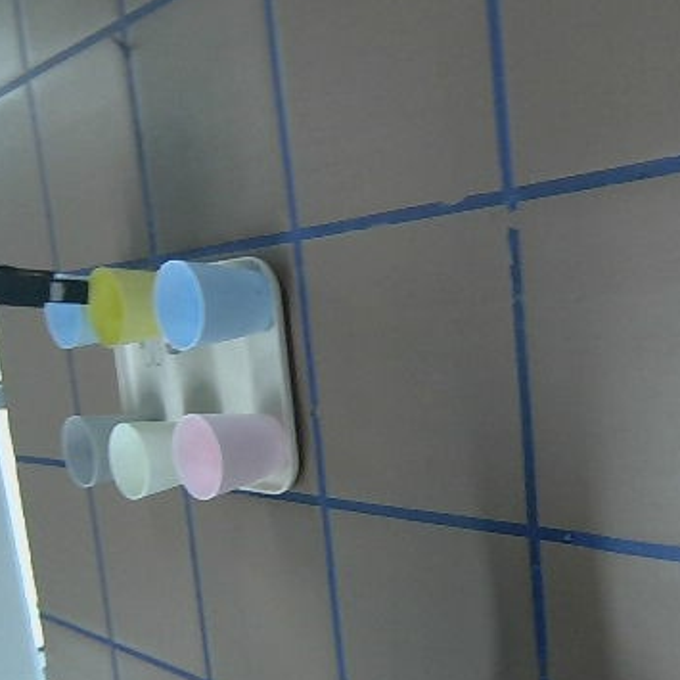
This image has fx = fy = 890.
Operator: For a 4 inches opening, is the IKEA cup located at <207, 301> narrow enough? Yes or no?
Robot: yes
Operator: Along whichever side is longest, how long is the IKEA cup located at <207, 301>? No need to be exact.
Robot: 4 inches
